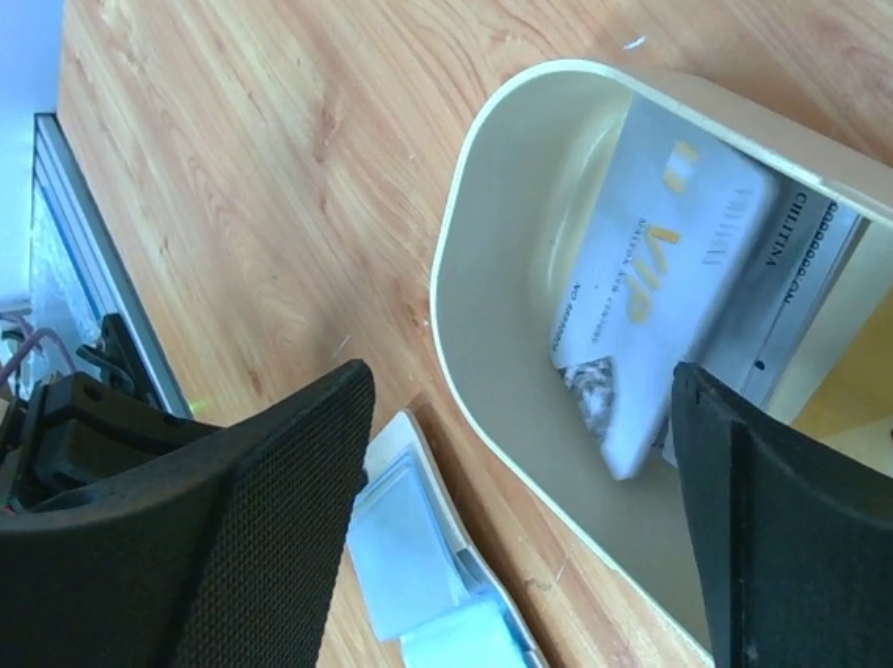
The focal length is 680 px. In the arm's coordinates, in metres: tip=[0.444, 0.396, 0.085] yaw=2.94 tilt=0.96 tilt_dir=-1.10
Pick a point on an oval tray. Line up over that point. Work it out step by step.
Oval tray: at (443, 284)
Going straight down, the gripper lands at: (628, 342)
Offset right in the picture ≈ -0.040 m
Offset up in the picture ≈ 0.014 m
Picture right, in the arm's axes = (cos(yaw), sin(yaw)) = (cos(2.94), sin(2.94)) = (-0.980, 0.200)
Picture up, in the arm's axes = (-sin(yaw), cos(yaw)) = (-0.200, -0.980)
Move = offset right × picture right + offset up × picture up = -0.040 × (-0.980, 0.200) + 0.014 × (-0.200, -0.980) = (0.036, -0.022) m
Target = tip + move = (0.444, 0.396) + (0.036, -0.022) = (0.480, 0.374) m
Length of the move = √(0.036² + (-0.022)²) = 0.042 m
Lined up before moving (within 0.02 m)? 0.042 ≥ 0.02, so no
